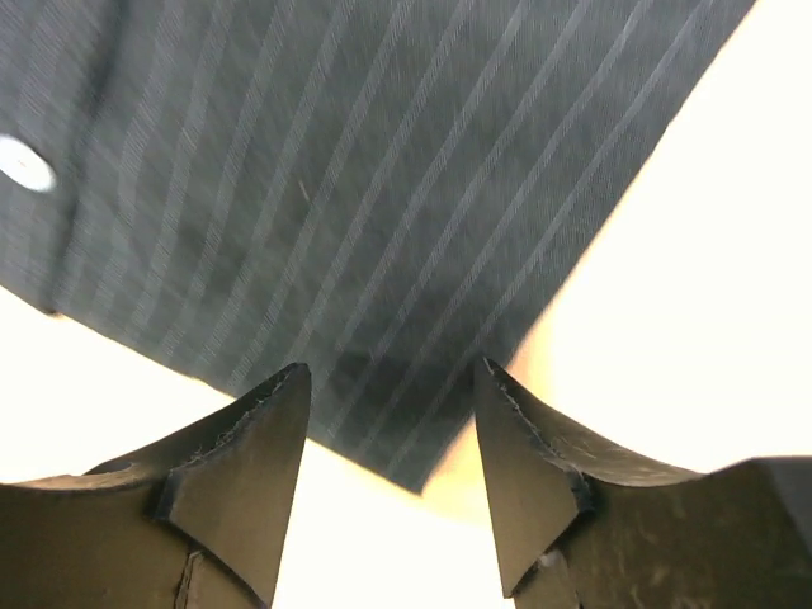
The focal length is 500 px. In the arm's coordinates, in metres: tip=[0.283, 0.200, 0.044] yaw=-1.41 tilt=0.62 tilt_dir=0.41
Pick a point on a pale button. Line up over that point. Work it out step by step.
Pale button: at (23, 166)
Where the gripper would land: (396, 353)
Offset right in the picture ≈ -0.117 m
Offset up in the picture ≈ 0.059 m
Picture right, in the arm's axes = (cos(yaw), sin(yaw)) = (cos(-1.41), sin(-1.41)) = (0.160, -0.987)
Picture up, in the arm's axes = (-sin(yaw), cos(yaw)) = (0.987, 0.160)
Move = offset right * picture right + offset up * picture up = -0.117 * (0.160, -0.987) + 0.059 * (0.987, 0.160) = (0.040, 0.125) m
Target = tip + move = (0.283, 0.200) + (0.040, 0.125) = (0.323, 0.325) m
Length of the move = sqrt(0.040^2 + 0.125^2) = 0.131 m
Lined up before the move (within 0.02 m)? 0.131 >= 0.02, so no
